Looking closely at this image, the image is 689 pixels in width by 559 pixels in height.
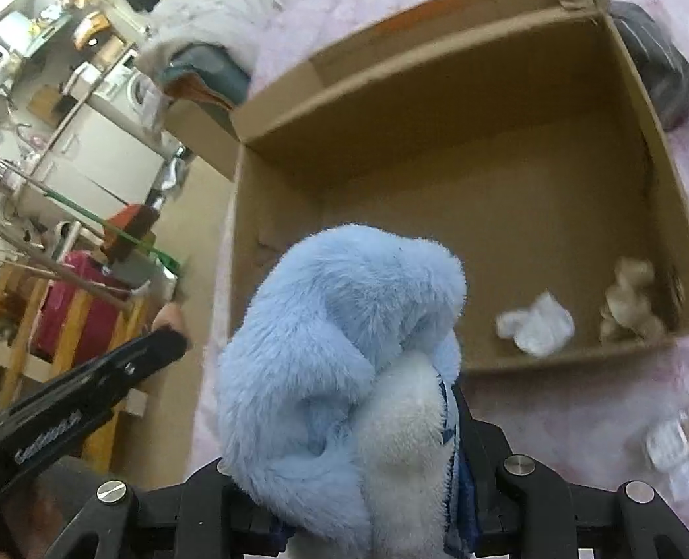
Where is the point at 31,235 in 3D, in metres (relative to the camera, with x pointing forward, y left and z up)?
(1.989, 1.983, 0.288)

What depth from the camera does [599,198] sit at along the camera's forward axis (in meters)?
0.238

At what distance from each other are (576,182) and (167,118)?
978 millimetres

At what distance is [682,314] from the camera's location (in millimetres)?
156

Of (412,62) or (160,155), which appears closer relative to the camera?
(412,62)

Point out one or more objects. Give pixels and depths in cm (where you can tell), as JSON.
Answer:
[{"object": "clear plastic packet", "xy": [688, 438]}, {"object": "box", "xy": [671, 161], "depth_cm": 13.3}, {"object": "light blue plush toy", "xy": [341, 358], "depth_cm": 6.9}]

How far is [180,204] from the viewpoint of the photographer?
211.2 cm

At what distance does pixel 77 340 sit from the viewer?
1391mm

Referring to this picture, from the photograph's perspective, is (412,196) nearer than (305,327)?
No

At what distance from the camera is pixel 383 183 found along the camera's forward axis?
0.350 m

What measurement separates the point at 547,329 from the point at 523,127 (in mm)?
174

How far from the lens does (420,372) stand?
74 millimetres

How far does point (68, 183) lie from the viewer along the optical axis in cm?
205.0

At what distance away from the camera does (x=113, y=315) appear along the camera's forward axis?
153.0 cm

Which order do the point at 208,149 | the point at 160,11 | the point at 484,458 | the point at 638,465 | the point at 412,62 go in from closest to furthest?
the point at 484,458, the point at 638,465, the point at 412,62, the point at 160,11, the point at 208,149

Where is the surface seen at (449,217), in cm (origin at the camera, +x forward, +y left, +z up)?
(30.6, -8.1, 4.9)

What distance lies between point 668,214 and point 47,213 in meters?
2.807

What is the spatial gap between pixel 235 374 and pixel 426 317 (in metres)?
0.038
